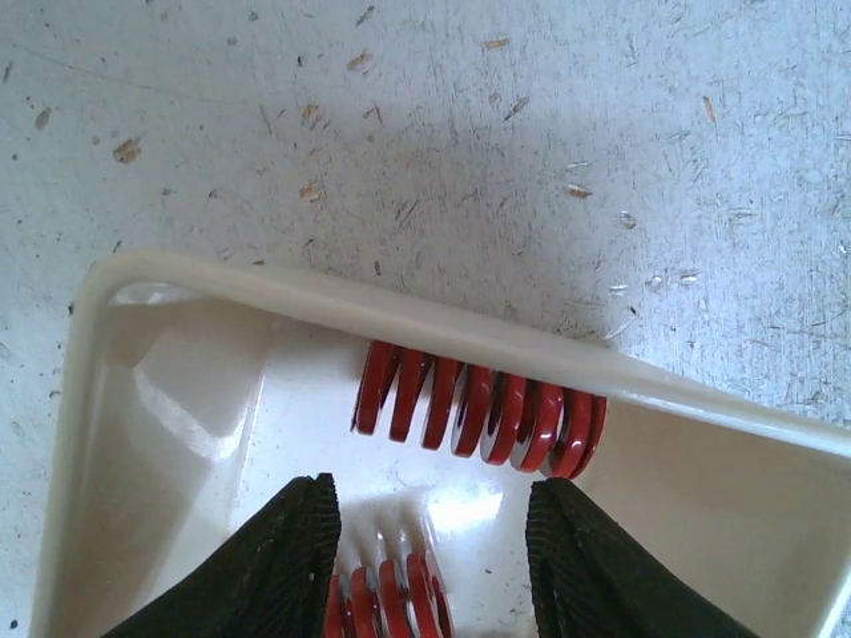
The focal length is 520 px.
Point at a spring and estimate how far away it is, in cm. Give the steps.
Location: (541, 425)
Opposite edges: (361, 384), (597, 443)
Size in pixels = sqrt((597 - 361)^2 + (443 - 384)^2) = 243 px
Actual size ≈ 5.1 cm
Depth = focal length * actual size / size in pixels = 520 * 5.1 / 243 = 10.9 cm
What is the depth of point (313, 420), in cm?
13.5
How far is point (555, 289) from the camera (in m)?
0.134
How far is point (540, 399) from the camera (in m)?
0.108
